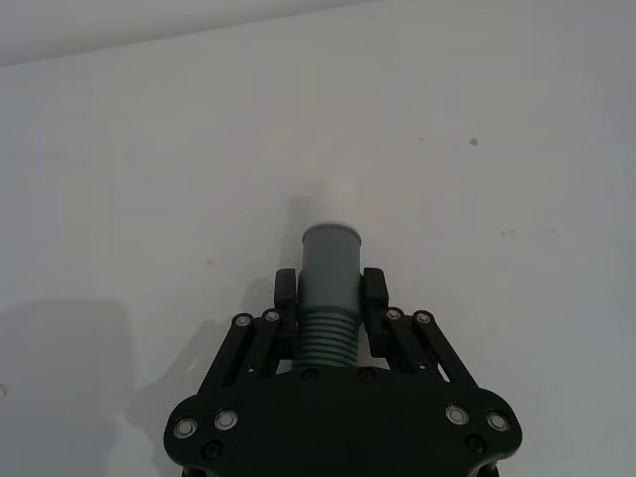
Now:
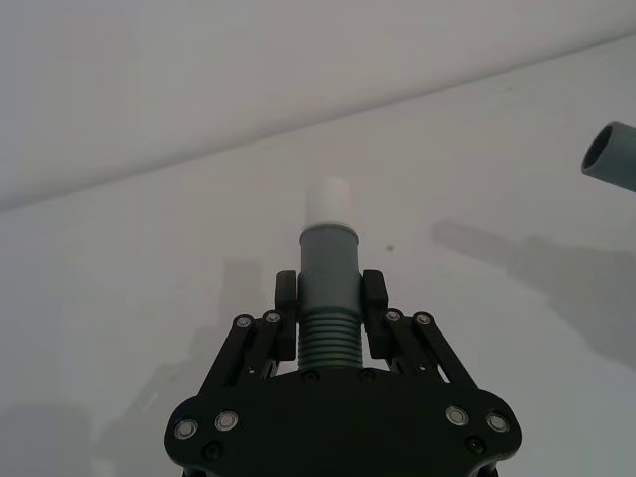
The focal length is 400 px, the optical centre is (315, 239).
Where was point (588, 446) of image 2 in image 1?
out of view
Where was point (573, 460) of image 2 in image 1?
out of view
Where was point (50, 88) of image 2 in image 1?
out of view
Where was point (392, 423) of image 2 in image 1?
on the gripper
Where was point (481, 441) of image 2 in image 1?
on the gripper
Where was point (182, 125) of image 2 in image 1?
out of view
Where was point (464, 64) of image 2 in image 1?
out of view
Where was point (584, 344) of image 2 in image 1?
out of view
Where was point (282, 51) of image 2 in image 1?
out of view
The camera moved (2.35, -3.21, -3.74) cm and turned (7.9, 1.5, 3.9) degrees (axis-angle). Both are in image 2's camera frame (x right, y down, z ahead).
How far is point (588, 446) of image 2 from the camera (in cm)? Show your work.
Same point in image 1: out of view, so can't triangulate
Estimated depth ≈ 18.7 cm
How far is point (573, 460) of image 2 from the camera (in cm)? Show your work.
Same point in image 1: out of view, so can't triangulate
Estimated depth ≈ 18.2 cm
